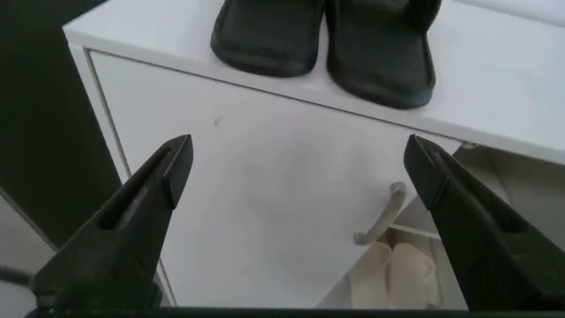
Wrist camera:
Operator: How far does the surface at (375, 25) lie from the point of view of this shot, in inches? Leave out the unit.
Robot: 9.9
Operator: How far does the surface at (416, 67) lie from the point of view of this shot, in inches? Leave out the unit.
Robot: 8.9
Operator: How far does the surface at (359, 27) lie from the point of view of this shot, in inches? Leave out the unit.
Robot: 9.7
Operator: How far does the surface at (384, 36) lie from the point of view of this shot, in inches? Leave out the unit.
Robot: 9.5
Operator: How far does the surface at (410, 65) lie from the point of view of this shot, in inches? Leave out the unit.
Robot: 8.8
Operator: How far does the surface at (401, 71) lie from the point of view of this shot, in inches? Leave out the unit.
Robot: 8.6
